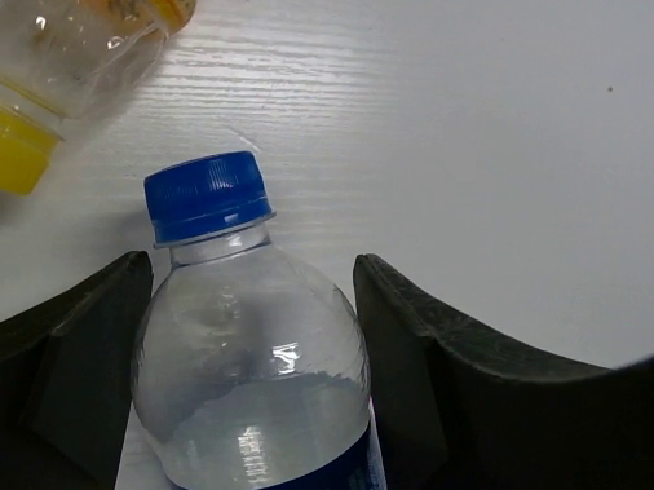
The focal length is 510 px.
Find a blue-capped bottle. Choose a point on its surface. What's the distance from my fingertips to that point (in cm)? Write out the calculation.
Where the fingertips would meet: pixel (252, 264), depth ≈ 14.9 cm
Blue-capped bottle: pixel (252, 376), depth ≈ 11.0 cm
Forward = object depth - fingertip depth = 11.0 - 14.9 = -3.9 cm
Right of the fingertips ≈ 0.2 cm
Down from the fingertips ≈ 2.0 cm
Distance = sqrt(forward^2 + right^2 + down^2) = sqrt((-3.9)^2 + 0.2^2 + 2.0^2) = 4.4 cm
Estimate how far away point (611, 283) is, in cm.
24.5
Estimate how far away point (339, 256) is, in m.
0.190
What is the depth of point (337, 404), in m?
0.114
